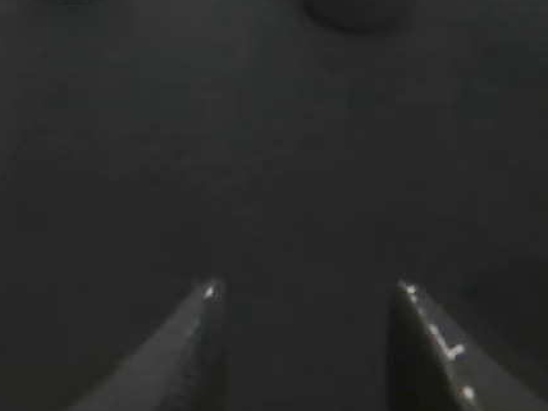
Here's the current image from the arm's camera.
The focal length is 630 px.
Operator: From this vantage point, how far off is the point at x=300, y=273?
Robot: Around 330 millimetres
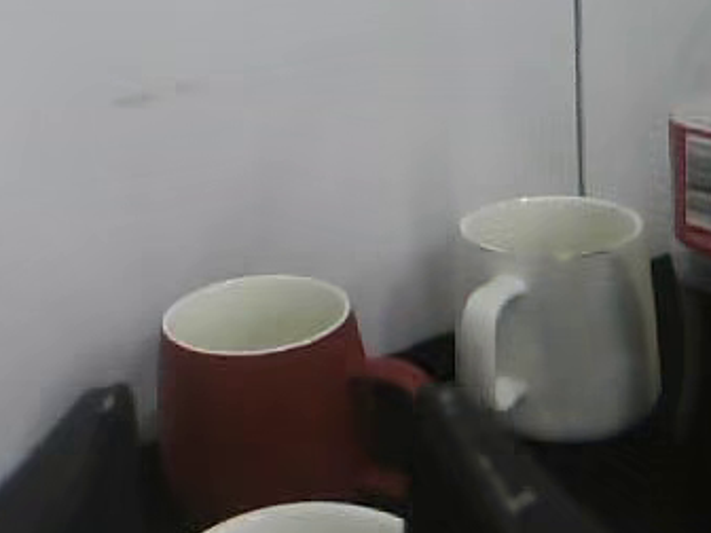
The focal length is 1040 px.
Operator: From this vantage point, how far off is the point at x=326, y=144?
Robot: Around 512 millimetres
